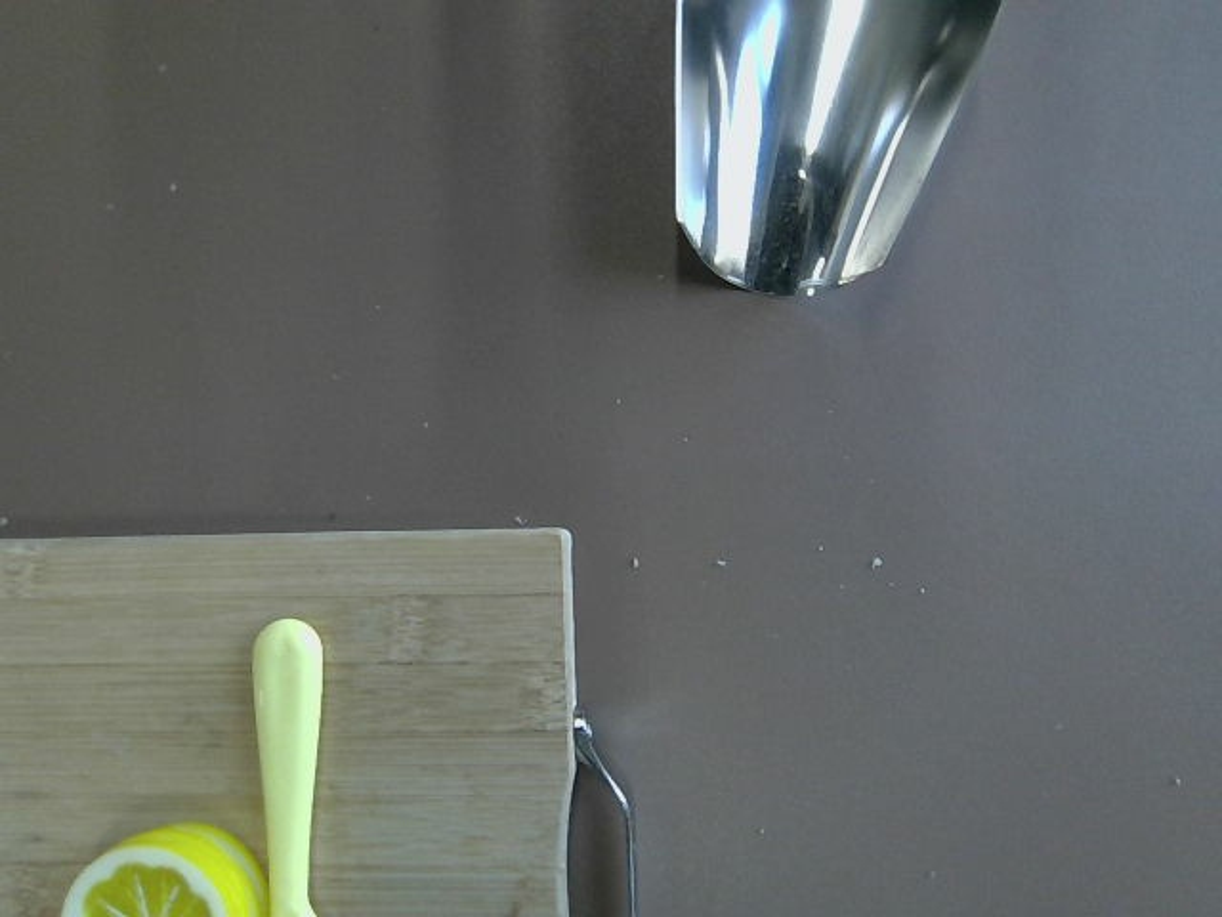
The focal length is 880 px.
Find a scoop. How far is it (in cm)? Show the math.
Location: (833, 136)
Opposite edges: (676, 148), (940, 148)
Apparent size = 940 - 676 = 264 px
Real size: about 8.7 cm
Depth = focal length * real size / apparent size = 880 * 8.7 / 264 = 29.0 cm
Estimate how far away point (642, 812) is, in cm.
30.6
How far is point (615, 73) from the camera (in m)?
0.306
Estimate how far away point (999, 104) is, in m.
0.300
